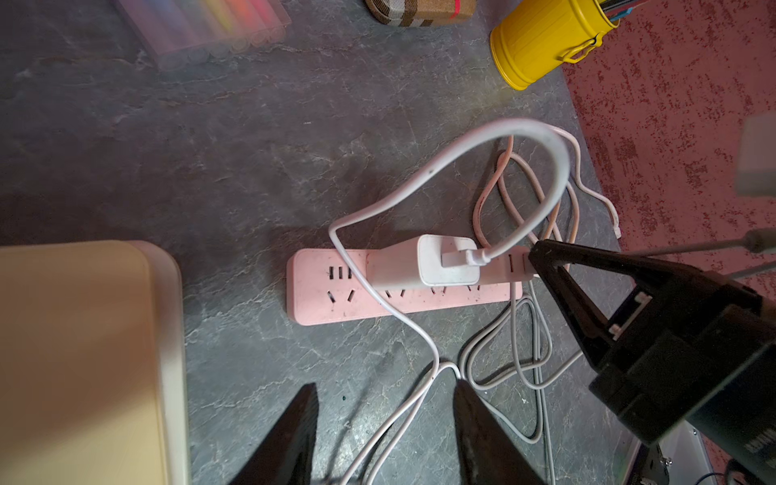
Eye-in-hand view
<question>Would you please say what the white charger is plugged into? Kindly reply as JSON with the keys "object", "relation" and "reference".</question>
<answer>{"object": "white charger", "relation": "plugged into", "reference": "power strip"}</answer>
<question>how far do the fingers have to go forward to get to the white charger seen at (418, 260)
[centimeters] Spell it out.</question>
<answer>six centimetres</answer>
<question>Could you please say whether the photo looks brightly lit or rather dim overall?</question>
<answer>Rather dim overall</answer>
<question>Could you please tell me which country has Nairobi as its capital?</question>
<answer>Kenya</answer>
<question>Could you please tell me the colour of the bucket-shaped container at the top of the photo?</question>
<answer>Bright yellow</answer>
